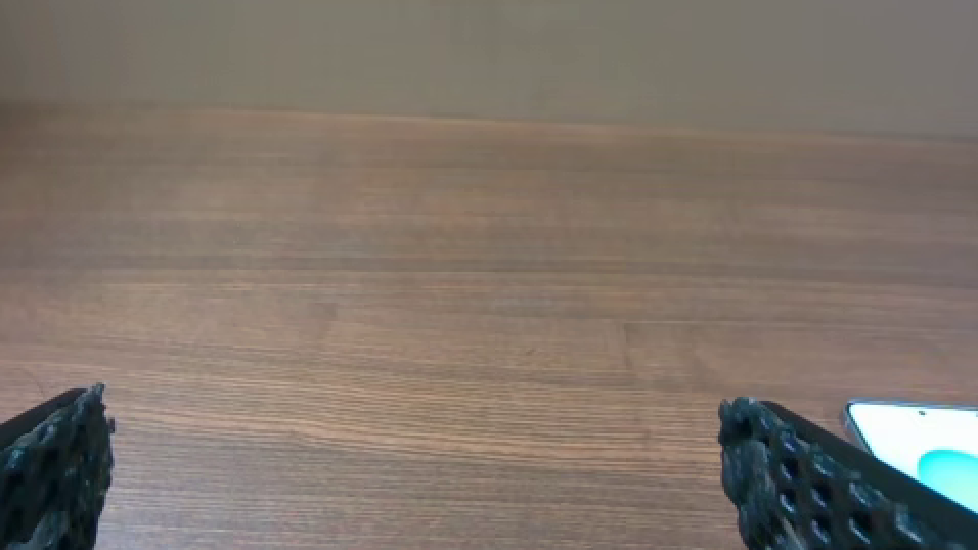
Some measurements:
Pointing the TCP at the phone near (950, 446) means moving it in the image down.
To be level with the phone near (950, 446), the gripper must still advance 0.144 m.
To reach the phone near (950, 446), the hand has to go right.
